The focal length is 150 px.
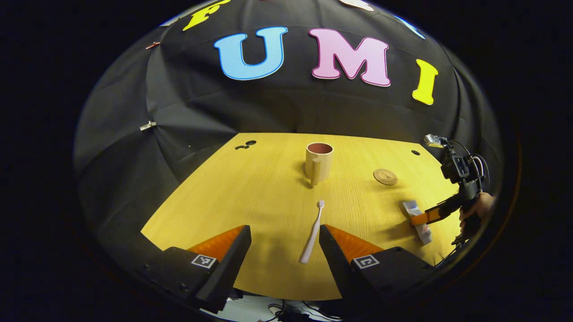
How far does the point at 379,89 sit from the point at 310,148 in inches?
18.11

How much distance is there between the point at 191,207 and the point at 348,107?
717mm

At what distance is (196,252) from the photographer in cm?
7.6

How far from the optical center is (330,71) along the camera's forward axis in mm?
433

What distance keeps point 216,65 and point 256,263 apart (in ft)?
2.586

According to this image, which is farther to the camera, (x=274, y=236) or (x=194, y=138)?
(x=194, y=138)

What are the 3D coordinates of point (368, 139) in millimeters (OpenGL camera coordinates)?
(433, 150, -651)

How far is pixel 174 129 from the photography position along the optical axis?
550 millimetres

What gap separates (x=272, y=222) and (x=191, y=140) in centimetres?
65.7

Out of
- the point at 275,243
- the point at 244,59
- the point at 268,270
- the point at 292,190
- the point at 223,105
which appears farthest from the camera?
the point at 223,105

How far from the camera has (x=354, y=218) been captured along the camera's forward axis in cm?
27.8

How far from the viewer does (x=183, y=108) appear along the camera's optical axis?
1.804ft

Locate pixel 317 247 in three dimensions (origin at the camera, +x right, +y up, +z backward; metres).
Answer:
(0.059, -0.178, -0.225)

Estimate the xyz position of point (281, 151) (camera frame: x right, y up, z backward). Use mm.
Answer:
(-17, 57, -561)

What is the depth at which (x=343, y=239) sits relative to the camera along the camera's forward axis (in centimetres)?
10.7

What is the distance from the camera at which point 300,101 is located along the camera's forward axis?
564 millimetres

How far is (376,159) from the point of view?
483 mm

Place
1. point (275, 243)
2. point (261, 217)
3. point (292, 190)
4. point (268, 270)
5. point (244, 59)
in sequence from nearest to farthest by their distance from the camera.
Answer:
point (268, 270) < point (275, 243) < point (261, 217) < point (292, 190) < point (244, 59)

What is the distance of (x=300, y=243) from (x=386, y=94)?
0.707m

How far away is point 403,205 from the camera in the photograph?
27.5 cm

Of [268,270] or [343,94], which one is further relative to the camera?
[343,94]

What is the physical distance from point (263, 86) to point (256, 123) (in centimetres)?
21.3

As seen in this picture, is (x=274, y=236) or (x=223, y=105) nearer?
(x=274, y=236)
